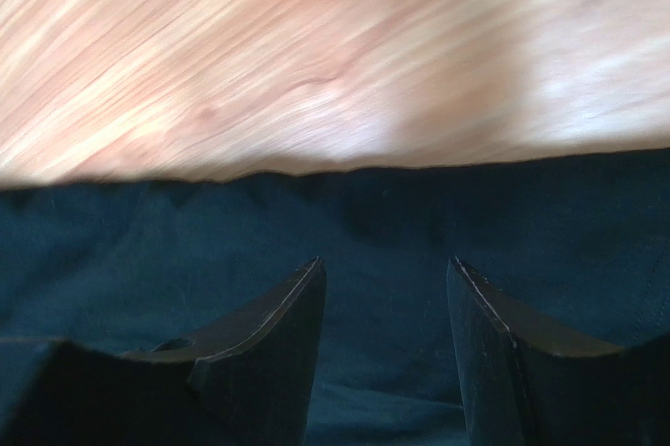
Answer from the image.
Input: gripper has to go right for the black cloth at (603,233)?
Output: yes
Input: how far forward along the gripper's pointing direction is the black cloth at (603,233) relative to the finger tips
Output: ~1.2 cm
